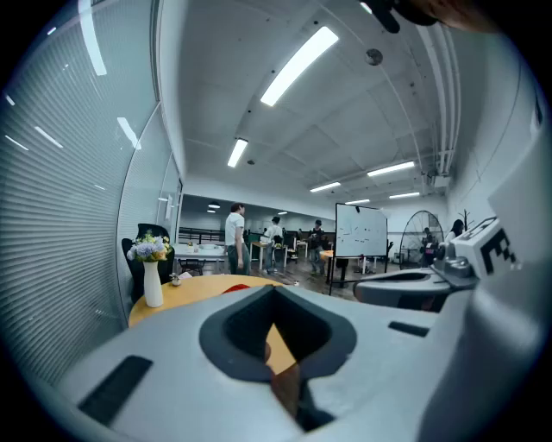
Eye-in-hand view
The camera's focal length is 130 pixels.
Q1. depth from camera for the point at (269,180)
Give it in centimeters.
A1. 478.7

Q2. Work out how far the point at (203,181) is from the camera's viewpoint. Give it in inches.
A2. 147.7

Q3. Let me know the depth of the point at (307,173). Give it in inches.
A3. 189.2

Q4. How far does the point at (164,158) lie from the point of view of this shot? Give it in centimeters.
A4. 148.7

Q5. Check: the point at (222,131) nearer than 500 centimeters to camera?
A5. Yep

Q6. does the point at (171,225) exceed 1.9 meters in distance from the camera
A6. Yep

